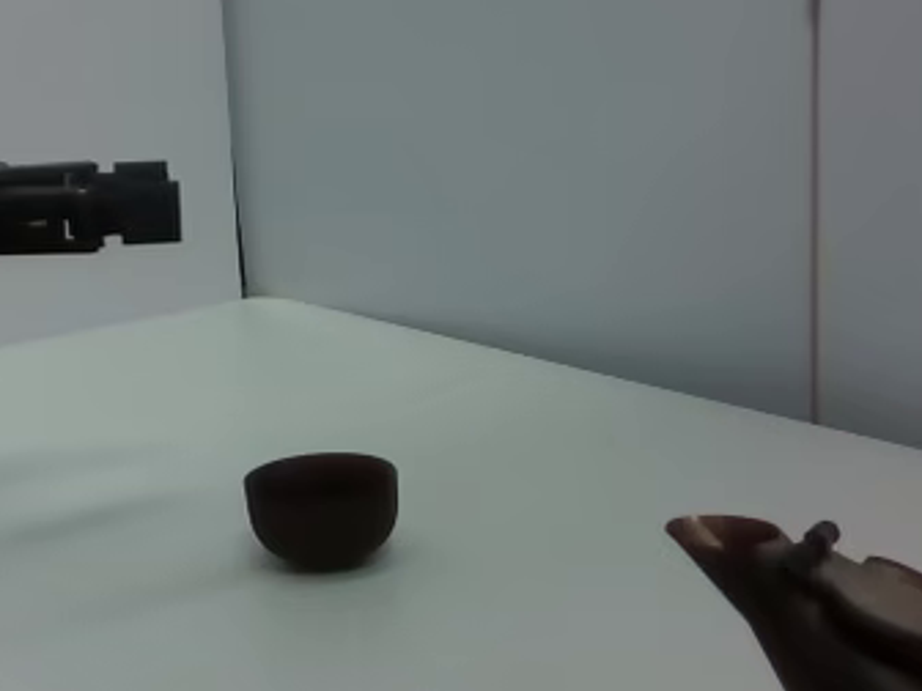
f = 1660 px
Before I pick it up, is the teacup wider than 2 cm? yes
Determine the distance from the teacup at (322, 511) to the spout at (838, 610). In cm, please. Reply in plain English. Best guess: 26.2 cm.
Say the depth of the spout. In cm, please. Reply in plain English. 27.5 cm, roughly.
